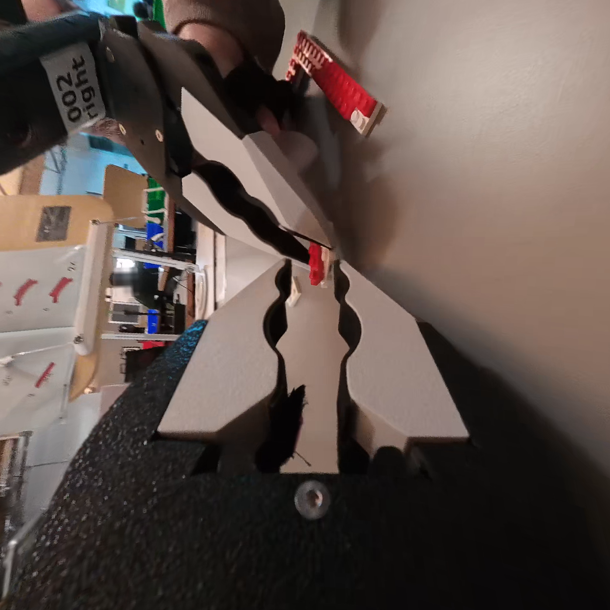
Ranking point [313, 303] and point [26, 543] by depth, the farther comes out as point [26, 543].
The estimated depth of point [257, 233] from the camera is 16.4 cm.
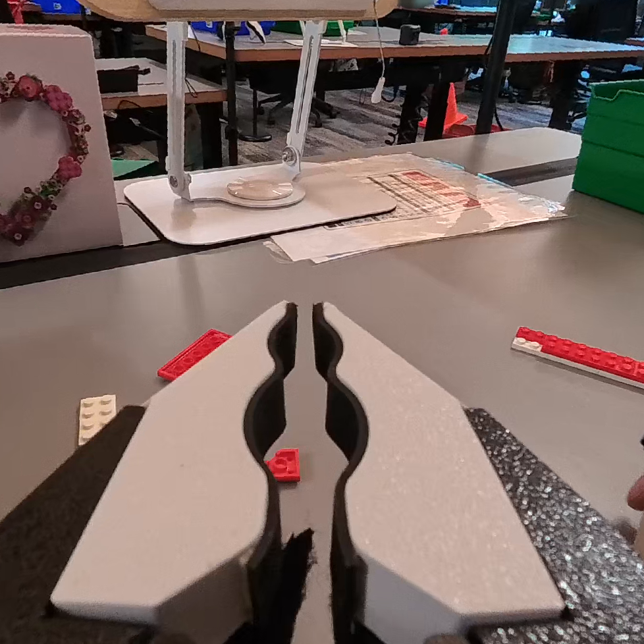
Ranking point [427, 493] and point [535, 400] by depth, the farther comes out as point [535, 400].
The estimated depth of point [223, 200] from the camera is 48.8 cm.
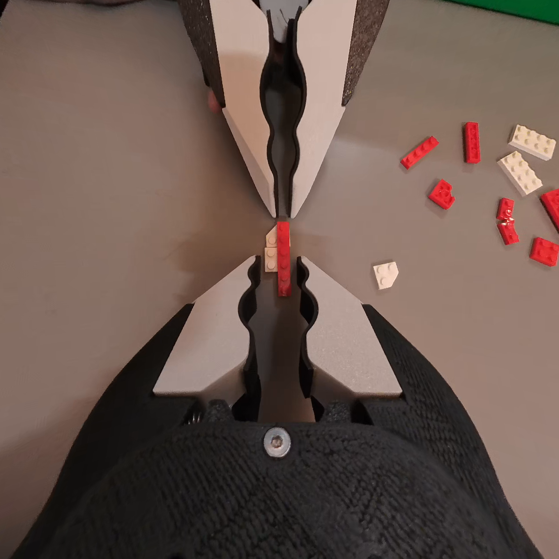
The estimated depth of point [242, 90] from the camera is 11.6 cm.
